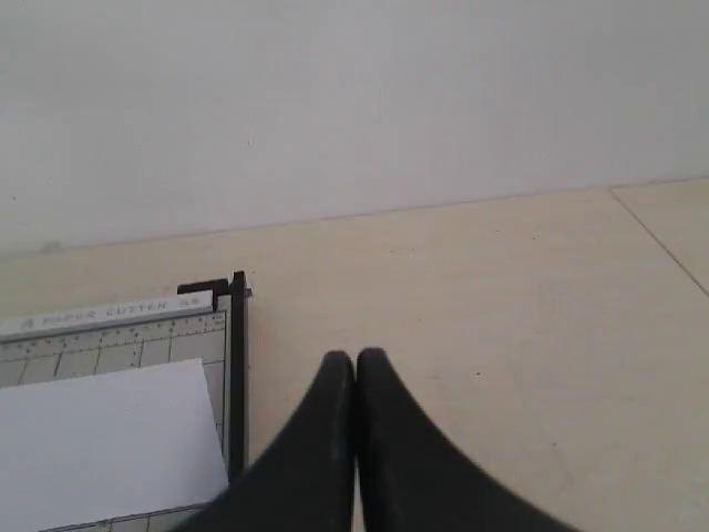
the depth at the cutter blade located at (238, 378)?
In this image, the depth of the cutter blade located at (238, 378) is roughly 37.8 cm.
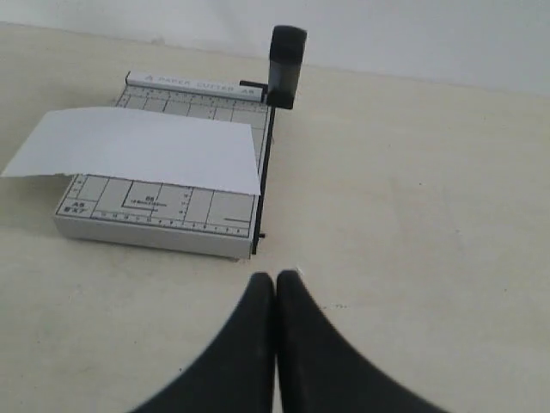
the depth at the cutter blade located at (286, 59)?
In this image, the depth of the cutter blade located at (286, 59) is roughly 26.6 cm.
